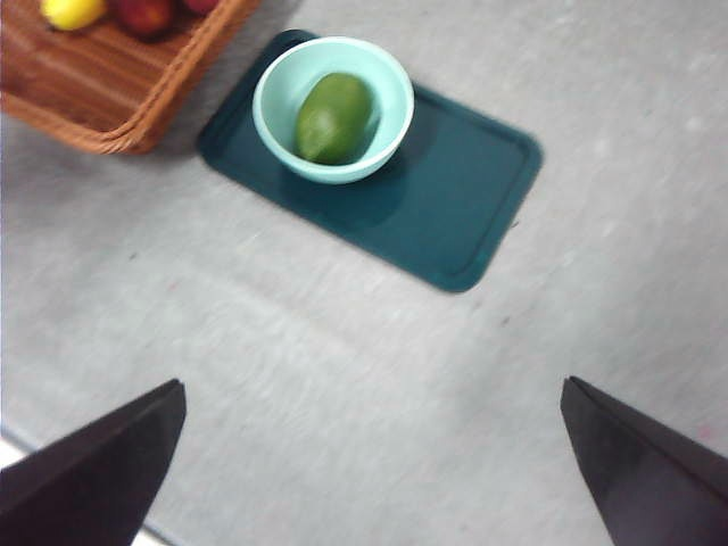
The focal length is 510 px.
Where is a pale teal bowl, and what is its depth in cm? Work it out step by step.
Position in the image: (294, 73)
Opposite edges: (281, 160), (387, 53)
Size in the image = sqrt((387 - 281)**2 + (160 - 53)**2) = 151 px
Real size ~ 12.2 cm
Distance = focal length * real size / size in the image = 510 * 12.2 / 151 = 41.2 cm
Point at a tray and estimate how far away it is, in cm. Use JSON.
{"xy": [433, 213], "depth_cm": 43.2}
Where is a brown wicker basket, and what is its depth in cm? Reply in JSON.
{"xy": [102, 90], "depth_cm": 46.2}
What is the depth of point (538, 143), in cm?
45.8
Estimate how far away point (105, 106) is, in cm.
45.7
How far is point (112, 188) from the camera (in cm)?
44.0
